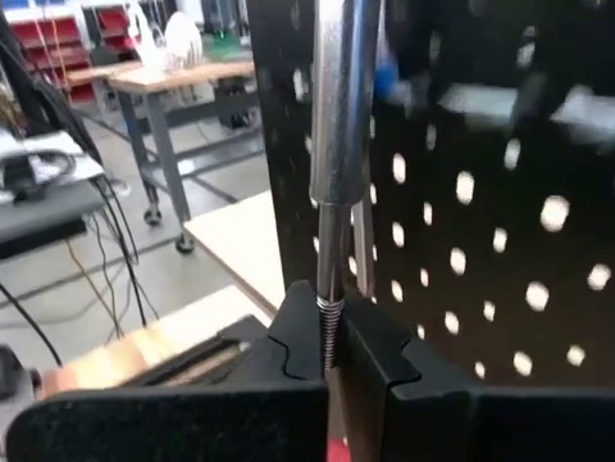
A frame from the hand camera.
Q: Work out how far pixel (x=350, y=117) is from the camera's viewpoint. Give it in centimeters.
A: About 7.5 centimeters.
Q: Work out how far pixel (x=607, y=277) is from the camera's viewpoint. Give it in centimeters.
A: About 9.5 centimeters.
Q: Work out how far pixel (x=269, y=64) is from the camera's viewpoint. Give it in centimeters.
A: About 16.5 centimeters.
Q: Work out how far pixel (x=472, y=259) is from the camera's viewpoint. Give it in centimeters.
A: About 12.5 centimeters.
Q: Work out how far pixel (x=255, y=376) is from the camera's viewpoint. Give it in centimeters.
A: About 6.0 centimeters.
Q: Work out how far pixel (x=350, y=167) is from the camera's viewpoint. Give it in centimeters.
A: About 7.9 centimeters.
